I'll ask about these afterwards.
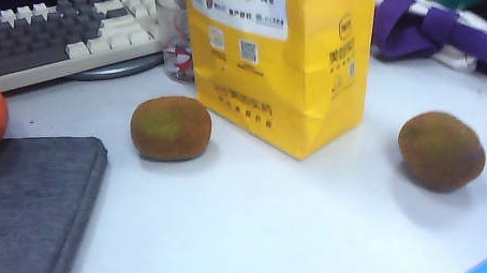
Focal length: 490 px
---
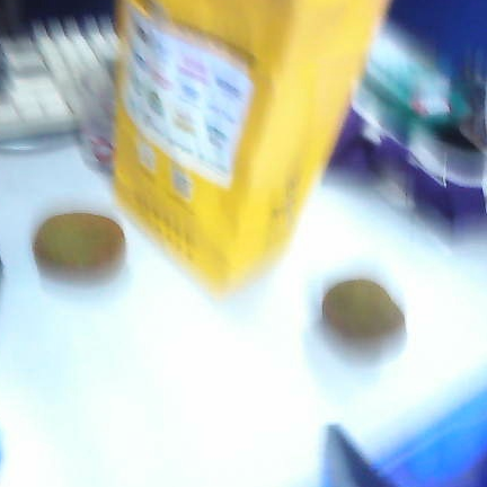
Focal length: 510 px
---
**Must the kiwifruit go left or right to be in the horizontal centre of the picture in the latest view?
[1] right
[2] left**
2

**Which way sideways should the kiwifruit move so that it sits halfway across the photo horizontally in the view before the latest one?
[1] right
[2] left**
1

